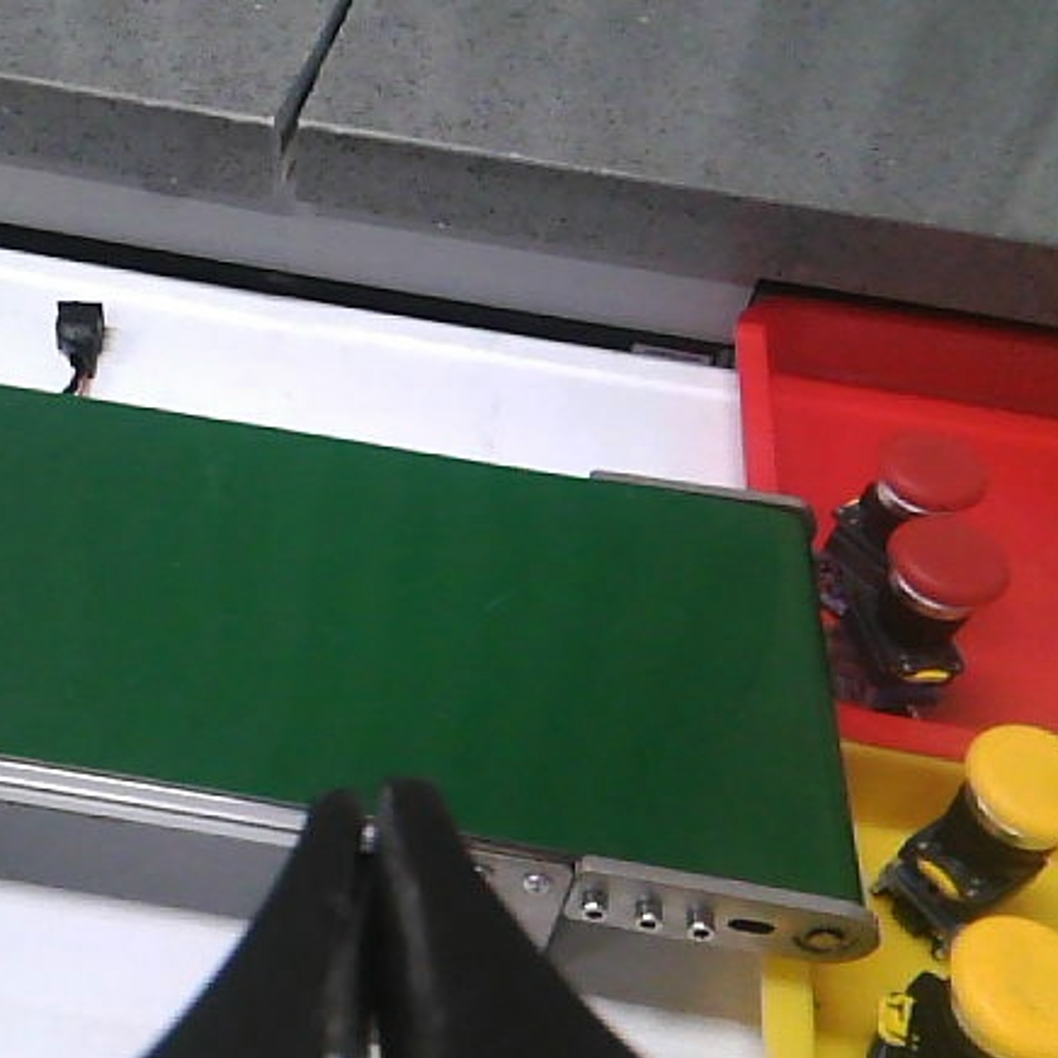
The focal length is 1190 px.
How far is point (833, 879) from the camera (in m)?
0.320
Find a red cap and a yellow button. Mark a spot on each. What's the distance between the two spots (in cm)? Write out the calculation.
Red cap: pixel (933, 471), depth ≈ 42.3 cm
Yellow button: pixel (1030, 996), depth ≈ 29.5 cm
Offset across the image ≈ 14.2 cm
Depth offset = 42.3 - 29.5 = 12.8 cm
Distance = sqrt(offset across the image^2 + depth offset^2) = sqrt(14.2^2 + 12.8^2) = 19.1 cm
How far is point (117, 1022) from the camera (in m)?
0.349
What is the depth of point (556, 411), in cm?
54.9
